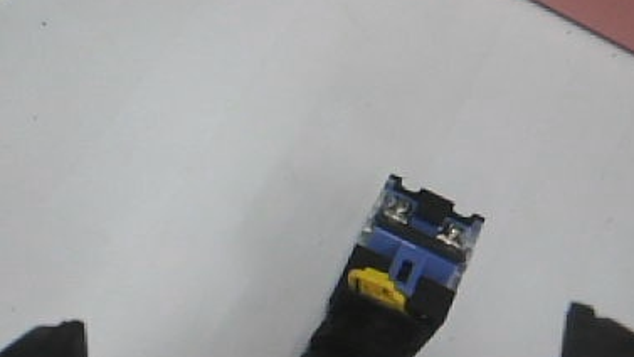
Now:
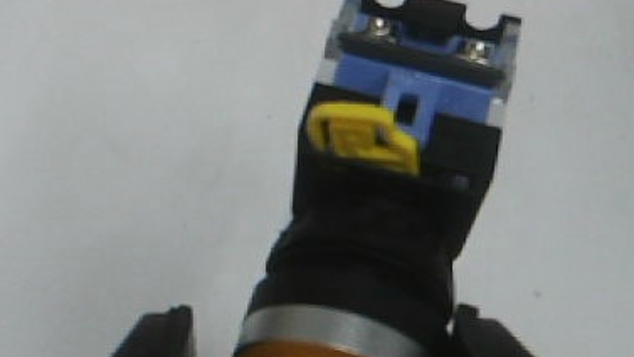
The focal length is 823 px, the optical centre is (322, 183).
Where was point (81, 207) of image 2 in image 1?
[259, 206]
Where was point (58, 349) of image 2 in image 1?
[221, 301]
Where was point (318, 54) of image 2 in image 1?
[457, 137]
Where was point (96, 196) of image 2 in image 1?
[271, 201]
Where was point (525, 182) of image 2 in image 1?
[581, 283]
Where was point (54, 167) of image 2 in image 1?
[248, 171]
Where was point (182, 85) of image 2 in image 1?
[351, 134]
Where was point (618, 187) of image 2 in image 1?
out of view
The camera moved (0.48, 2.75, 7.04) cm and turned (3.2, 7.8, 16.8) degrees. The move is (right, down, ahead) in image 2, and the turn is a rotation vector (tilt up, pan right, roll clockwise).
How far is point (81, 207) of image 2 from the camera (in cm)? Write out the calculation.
In image 1: (259, 206)
Lens distortion: small
With the camera's turn undone = (259, 206) rotated by (-3.2, -7.8, -16.8) degrees = (162, 287)
Shift in x = 162 - 81 = 81 px
Pixels from centre = 162 - 322 = -160 px
Depth = (focal length * move right - pixels from centre * move ahead) / shift = (823 * 0.48 - (-160) * 7.04) / 81 = (395.04 - (-1126.4)) / 81 = 1521.44 / 81 = 18.8 cm
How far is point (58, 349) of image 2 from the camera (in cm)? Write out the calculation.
In image 1: (221, 301)
Lens distortion: small
With the camera's turn undone = (221, 301) rotated by (-3.2, -7.8, -16.8) degrees = (152, 393)
Shift in x = 152 - 58 = 94 px
Pixels from centre = 152 - 322 = -170 px
Depth = (focal length * move right - pixels from centre * move ahead) / shift = (823 * 0.48 - (-170) * 7.04) / 94 = (395.04 - (-1196.8)) / 94 = 1591.84 / 94 = 16.9 cm
